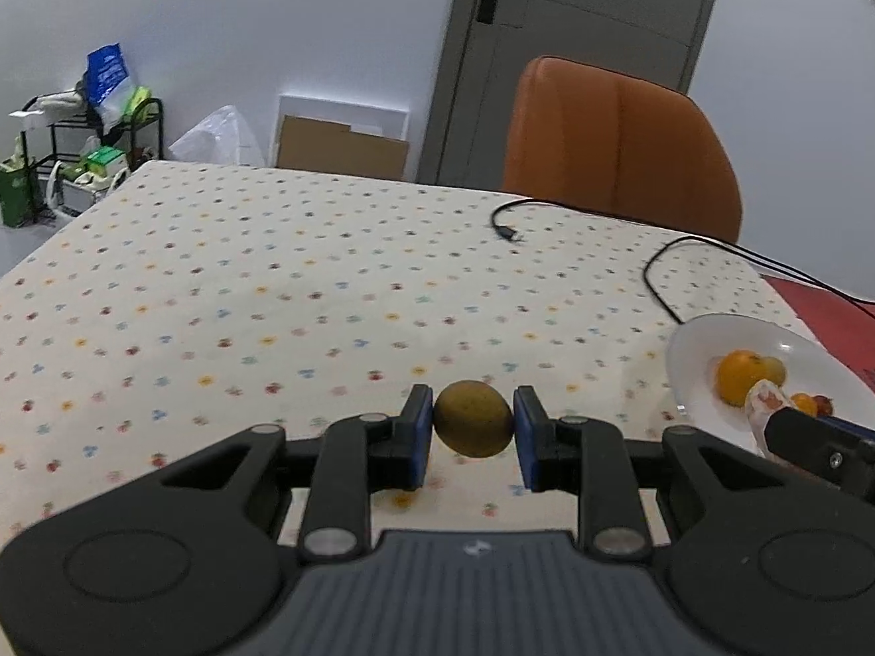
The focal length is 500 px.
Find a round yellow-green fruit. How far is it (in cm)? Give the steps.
Location: (473, 418)
Edges: (473, 381), (473, 458)
Size in the image = 458 - 381 = 77 px
Real size ≈ 2.2 cm
Depth = focal length · real size / size in the image = 500 · 2.2 / 77 = 14.3 cm
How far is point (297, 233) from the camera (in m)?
0.378
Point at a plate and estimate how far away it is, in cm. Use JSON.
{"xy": [694, 362], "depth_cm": 29.7}
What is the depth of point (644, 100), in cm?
71.4
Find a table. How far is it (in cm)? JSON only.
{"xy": [229, 302], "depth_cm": 28.7}
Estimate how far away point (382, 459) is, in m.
0.097
